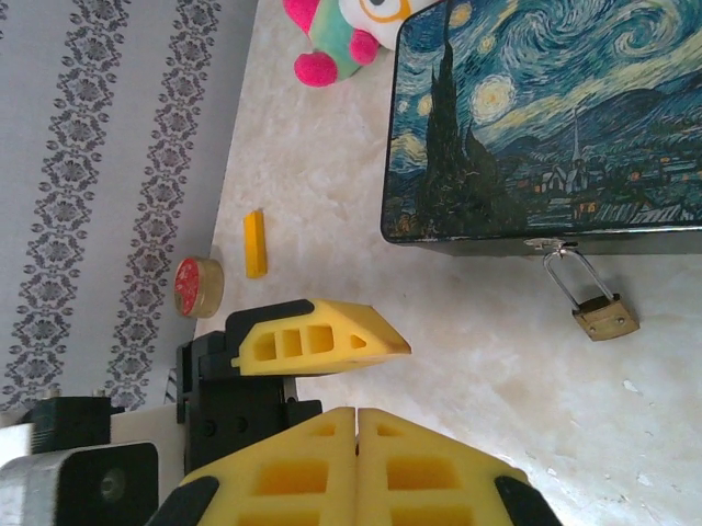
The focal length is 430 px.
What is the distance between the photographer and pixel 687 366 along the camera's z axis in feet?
0.825

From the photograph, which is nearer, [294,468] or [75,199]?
[294,468]

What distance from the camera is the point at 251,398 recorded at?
0.191 metres

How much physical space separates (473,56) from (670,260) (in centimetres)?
18.0

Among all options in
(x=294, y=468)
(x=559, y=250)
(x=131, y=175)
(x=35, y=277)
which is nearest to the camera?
(x=294, y=468)

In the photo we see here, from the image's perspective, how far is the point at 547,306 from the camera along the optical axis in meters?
0.314

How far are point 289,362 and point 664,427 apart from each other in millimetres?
239

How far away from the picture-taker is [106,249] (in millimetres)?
672

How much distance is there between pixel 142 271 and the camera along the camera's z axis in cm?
71.3

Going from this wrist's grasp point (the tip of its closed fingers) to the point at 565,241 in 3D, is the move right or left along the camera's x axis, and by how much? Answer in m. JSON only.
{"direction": "right", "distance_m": 0.118}

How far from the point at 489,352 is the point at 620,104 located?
0.647ft

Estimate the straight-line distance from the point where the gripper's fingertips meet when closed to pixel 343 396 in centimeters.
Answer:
37.1

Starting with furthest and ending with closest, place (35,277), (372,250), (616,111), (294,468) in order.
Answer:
(35,277), (372,250), (616,111), (294,468)

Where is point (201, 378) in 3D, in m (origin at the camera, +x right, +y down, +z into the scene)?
(-0.061, 0.045, 0.176)

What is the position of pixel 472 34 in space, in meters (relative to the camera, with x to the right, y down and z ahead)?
(0.081, -0.156, 0.286)

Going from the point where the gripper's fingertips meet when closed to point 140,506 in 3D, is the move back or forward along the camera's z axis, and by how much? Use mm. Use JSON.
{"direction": "forward", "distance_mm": 49}

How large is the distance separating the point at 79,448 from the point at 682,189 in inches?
10.15

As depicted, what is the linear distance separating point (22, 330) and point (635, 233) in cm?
74.1

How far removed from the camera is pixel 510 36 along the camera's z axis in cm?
26.6

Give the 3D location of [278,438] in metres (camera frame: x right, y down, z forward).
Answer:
(-0.013, 0.030, 0.076)

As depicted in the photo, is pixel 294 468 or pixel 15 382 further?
pixel 15 382

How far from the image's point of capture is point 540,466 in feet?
0.994

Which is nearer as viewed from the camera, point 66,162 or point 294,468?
point 294,468

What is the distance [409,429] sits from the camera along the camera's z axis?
0.079 m

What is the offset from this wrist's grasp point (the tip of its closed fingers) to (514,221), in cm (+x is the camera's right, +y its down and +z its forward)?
(9.4, -6.2, 15.6)

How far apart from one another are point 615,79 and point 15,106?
27.28 inches

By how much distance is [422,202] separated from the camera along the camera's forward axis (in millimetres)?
300
